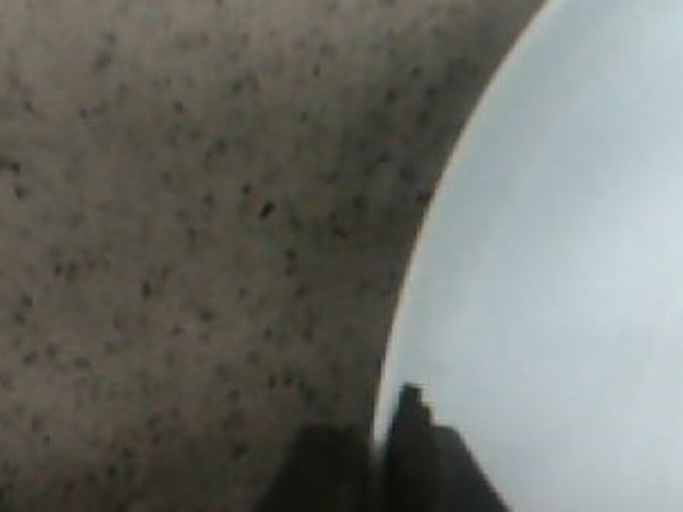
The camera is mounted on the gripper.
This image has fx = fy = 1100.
(1) Could you estimate how far the spot at pixel (546, 479) is from the camera (cm)?
Solution: 14.7
(2) Distance, the spot at pixel (483, 384) to the spot at pixel (34, 118) (cm)?
Solution: 8.5
(3) Would the spot at pixel (222, 118) be more than 7 centimetres from the camera in this shot?
Solution: Yes
